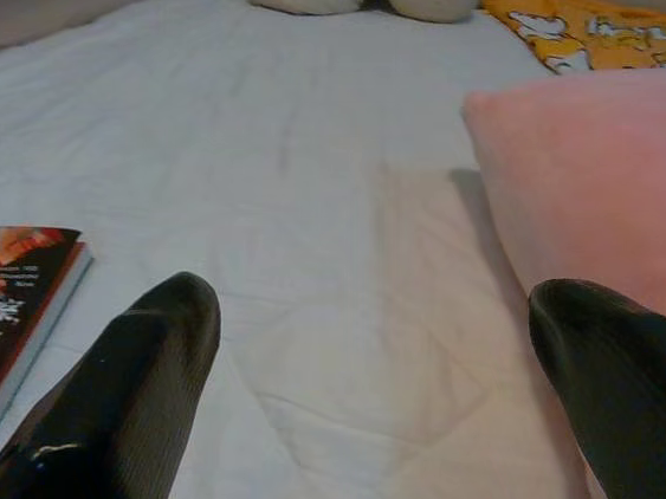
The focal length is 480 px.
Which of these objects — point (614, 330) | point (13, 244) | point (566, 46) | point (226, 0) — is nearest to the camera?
point (614, 330)

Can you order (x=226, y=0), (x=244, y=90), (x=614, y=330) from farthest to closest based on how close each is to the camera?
(x=226, y=0) → (x=244, y=90) → (x=614, y=330)

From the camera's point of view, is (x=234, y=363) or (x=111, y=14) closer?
(x=234, y=363)

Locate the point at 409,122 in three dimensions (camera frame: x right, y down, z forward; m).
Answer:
(0.088, -0.145, 0.555)

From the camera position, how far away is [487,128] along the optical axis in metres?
0.364

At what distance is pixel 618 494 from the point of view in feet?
0.247

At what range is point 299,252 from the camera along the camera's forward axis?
1.158 feet

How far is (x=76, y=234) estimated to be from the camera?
32.5 centimetres

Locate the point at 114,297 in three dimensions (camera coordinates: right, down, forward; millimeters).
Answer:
(-137, 30, 302)

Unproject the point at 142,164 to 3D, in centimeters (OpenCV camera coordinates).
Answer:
(-17.2, -7.6, 43.6)

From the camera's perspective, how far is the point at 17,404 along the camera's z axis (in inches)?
9.42

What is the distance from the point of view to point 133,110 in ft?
1.731

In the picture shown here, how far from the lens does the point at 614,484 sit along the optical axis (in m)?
0.076

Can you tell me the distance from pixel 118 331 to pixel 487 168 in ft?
1.073

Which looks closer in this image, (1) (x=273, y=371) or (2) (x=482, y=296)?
(1) (x=273, y=371)

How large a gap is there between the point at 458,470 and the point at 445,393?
0.043 meters

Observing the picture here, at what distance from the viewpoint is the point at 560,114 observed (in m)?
0.308

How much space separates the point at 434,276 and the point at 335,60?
0.489 m

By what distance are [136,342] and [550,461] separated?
9.24 inches

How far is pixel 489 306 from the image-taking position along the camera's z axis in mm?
320

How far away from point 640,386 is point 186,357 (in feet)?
0.228

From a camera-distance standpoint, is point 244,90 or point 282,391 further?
point 244,90

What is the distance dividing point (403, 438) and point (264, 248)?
16.9 centimetres
